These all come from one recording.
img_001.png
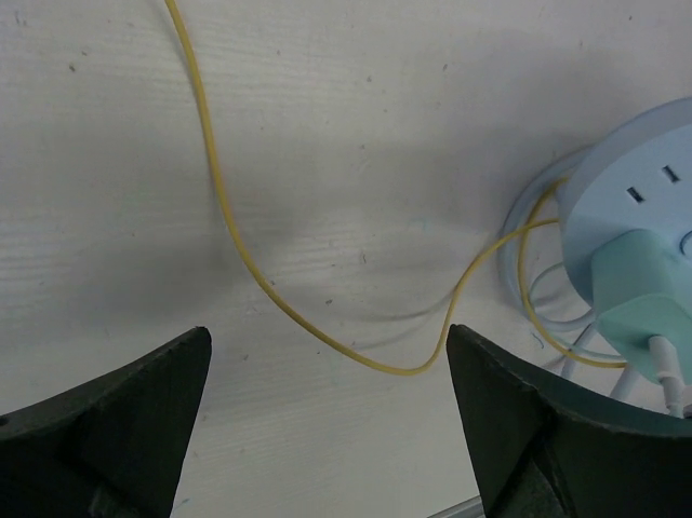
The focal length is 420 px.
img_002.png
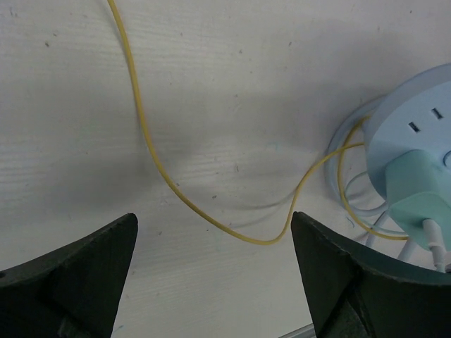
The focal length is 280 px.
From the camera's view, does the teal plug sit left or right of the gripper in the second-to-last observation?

Right

